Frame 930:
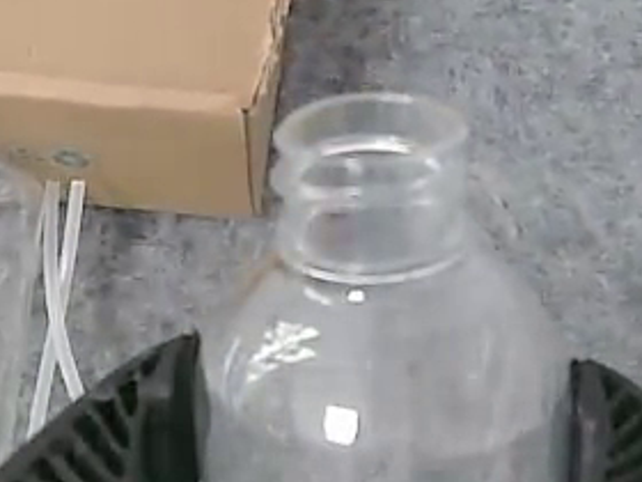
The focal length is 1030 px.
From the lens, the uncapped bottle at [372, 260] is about 5 inches away.
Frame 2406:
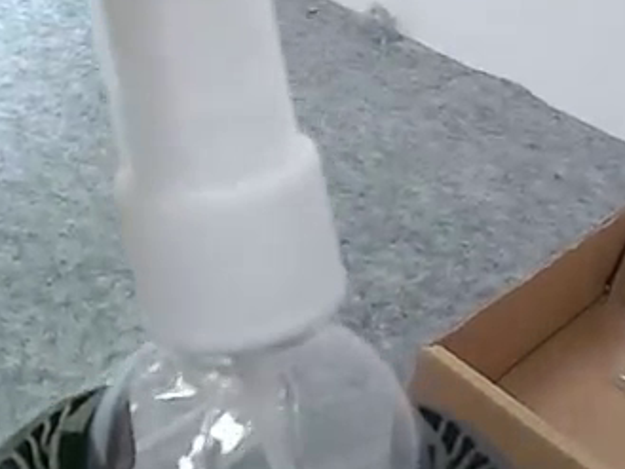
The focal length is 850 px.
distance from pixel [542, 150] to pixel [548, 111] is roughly 2 inches
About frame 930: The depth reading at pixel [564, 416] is 5 inches.
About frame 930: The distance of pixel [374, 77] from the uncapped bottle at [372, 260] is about 6 inches.
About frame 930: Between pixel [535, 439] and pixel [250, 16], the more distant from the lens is pixel [250, 16].
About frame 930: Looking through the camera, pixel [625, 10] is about 11 inches away.
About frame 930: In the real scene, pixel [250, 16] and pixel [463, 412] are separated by 7 inches, point to point.
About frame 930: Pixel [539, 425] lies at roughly 5 inches from the camera.
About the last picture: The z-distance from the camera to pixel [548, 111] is 20 inches.
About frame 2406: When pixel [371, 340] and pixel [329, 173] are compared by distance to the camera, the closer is pixel [371, 340].
